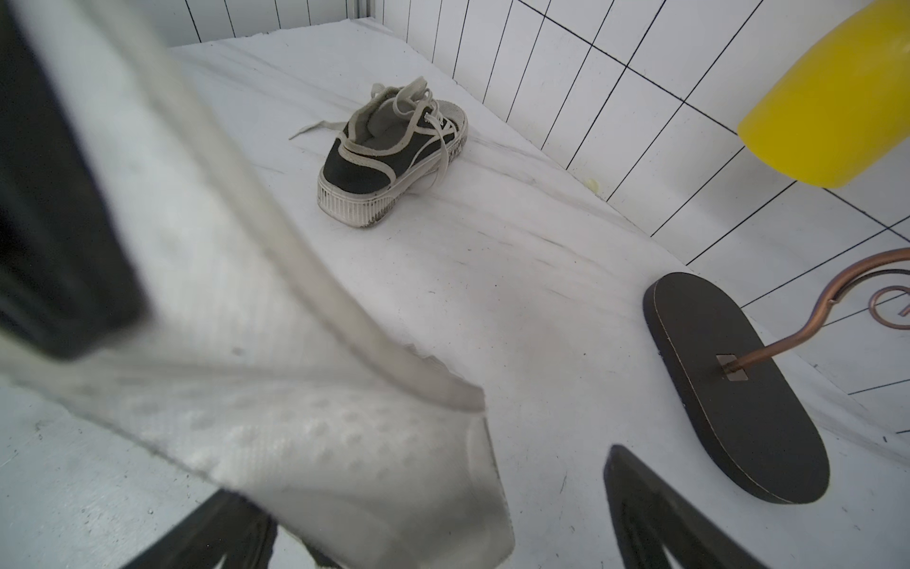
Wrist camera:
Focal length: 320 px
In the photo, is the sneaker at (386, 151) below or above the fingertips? In the photo, the sneaker at (386, 151) is above the fingertips.
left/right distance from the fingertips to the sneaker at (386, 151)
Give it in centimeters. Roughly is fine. My estimate is 6cm left.
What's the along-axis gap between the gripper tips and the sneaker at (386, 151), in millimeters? Still 286mm.
